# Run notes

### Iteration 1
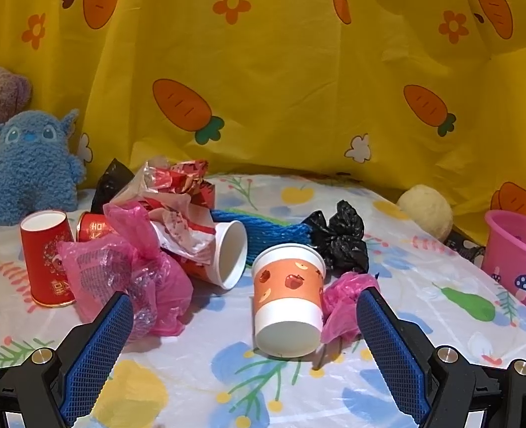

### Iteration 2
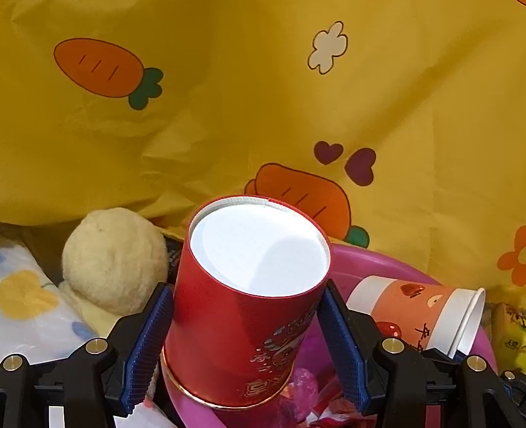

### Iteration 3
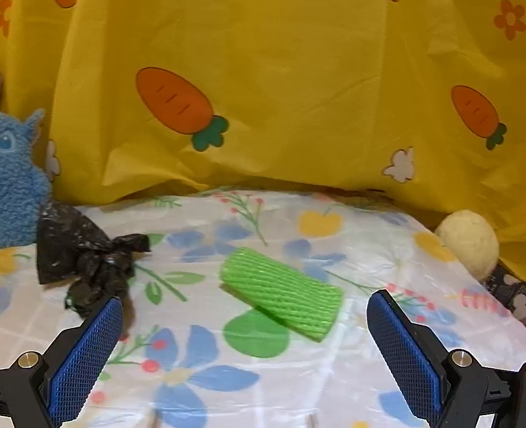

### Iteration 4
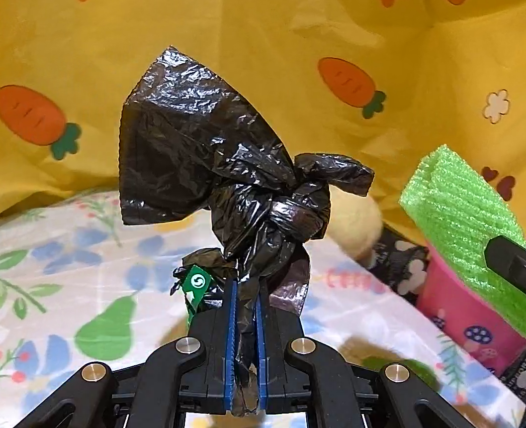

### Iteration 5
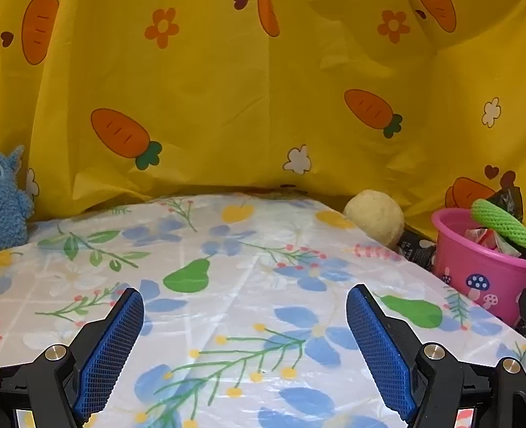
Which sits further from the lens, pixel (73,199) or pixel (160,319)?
pixel (73,199)
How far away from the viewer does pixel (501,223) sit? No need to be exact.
34 cm
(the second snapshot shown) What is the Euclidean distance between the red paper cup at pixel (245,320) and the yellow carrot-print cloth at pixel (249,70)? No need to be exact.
39 cm
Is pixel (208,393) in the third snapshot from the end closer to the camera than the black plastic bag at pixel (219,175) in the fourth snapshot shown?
no
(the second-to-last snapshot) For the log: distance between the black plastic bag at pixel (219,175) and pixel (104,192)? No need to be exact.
38 cm
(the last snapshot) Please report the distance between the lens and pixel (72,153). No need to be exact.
45 cm
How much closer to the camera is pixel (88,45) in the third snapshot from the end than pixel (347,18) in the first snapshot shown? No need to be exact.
16 cm
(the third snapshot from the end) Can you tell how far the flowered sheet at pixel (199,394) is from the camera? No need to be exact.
19 cm
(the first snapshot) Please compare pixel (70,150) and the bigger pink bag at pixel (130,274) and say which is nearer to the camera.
the bigger pink bag at pixel (130,274)
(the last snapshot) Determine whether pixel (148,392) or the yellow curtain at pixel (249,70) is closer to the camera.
pixel (148,392)
